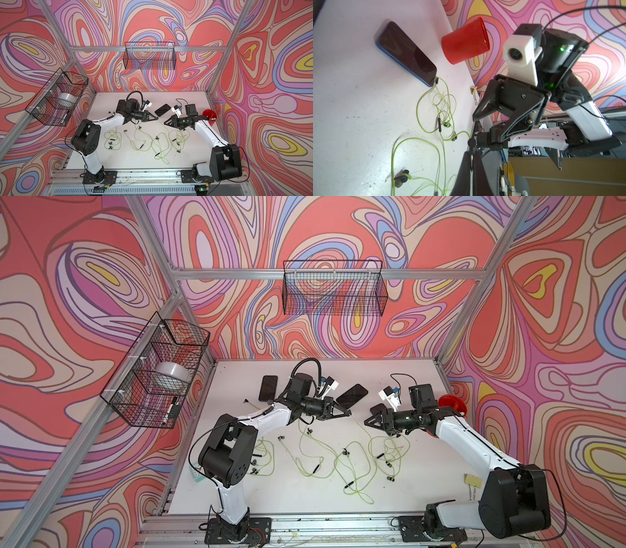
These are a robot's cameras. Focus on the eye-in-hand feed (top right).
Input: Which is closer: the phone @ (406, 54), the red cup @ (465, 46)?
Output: the phone
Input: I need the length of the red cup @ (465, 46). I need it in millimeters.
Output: 183 millimeters
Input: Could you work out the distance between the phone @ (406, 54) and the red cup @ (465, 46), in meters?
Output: 0.194 meters
